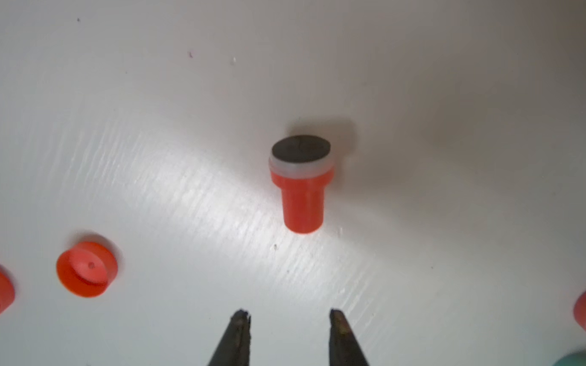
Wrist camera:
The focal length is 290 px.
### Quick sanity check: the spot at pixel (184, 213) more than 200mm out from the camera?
no

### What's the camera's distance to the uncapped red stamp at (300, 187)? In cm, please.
It's about 11.0cm away.

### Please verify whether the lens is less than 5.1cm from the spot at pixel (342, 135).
no

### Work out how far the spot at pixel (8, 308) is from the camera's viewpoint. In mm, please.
It's roughly 156mm from the lens.

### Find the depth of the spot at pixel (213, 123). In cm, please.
Around 12.4cm.

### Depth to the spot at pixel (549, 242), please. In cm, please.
I'd estimate 14.3cm.

